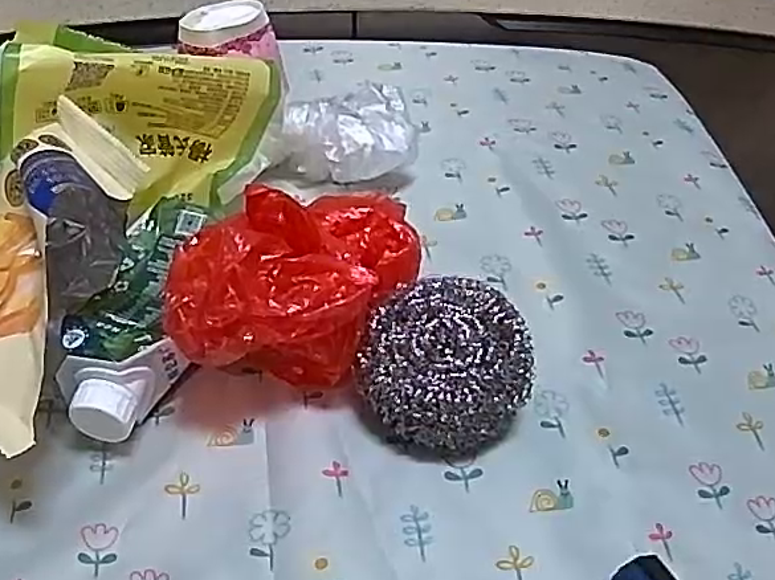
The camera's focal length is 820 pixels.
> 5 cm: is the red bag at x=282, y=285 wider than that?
yep
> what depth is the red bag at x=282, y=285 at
317 mm
